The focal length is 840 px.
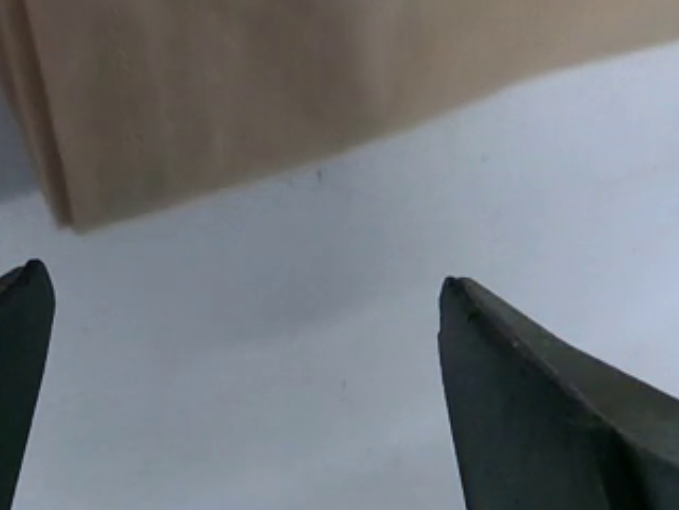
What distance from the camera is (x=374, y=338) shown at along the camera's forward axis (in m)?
0.23

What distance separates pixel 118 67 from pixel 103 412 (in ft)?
0.31

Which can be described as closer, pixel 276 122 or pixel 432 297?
pixel 276 122

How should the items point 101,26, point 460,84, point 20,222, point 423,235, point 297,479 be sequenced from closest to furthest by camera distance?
point 101,26 < point 20,222 < point 460,84 < point 423,235 < point 297,479

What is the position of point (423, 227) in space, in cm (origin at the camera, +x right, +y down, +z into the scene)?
(2.1, -0.7, 21.6)

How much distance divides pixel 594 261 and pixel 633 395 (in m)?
0.16

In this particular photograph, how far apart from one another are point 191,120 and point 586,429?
0.11 meters

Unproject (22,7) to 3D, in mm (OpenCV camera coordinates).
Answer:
(-55, -43, 138)

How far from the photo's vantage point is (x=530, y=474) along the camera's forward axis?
0.10 metres

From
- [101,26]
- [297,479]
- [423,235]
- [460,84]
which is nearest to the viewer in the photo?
[101,26]

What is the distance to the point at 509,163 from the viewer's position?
0.22 m

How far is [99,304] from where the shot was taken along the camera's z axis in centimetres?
18.7

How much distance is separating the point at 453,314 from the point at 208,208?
0.07m

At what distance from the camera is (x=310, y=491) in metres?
0.26

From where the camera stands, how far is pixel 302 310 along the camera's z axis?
215 mm

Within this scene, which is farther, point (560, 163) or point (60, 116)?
point (560, 163)

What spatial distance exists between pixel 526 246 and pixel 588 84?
0.158ft

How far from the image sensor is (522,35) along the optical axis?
0.639 feet

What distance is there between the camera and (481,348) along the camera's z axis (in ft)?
0.41

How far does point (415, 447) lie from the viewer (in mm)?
266

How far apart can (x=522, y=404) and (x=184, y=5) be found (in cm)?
9.6

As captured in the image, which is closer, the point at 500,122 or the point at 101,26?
the point at 101,26

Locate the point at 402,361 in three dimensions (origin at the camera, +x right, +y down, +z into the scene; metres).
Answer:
(0.017, 0.030, 0.241)
